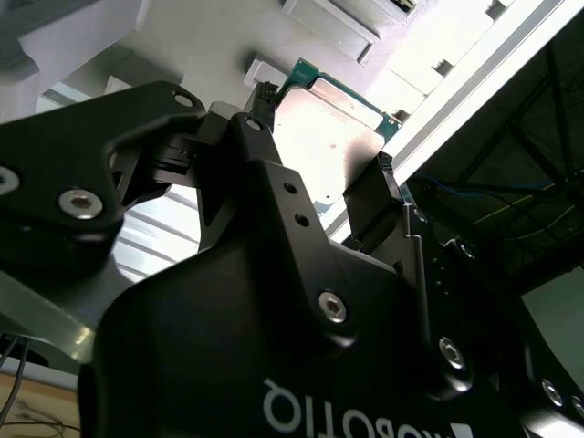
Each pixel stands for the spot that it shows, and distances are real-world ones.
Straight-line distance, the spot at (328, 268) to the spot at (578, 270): 1300 millimetres.
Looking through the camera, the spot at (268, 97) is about 139 millimetres away.
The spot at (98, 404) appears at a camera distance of 50 millimetres.
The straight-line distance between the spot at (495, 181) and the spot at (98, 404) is 1394 millimetres.
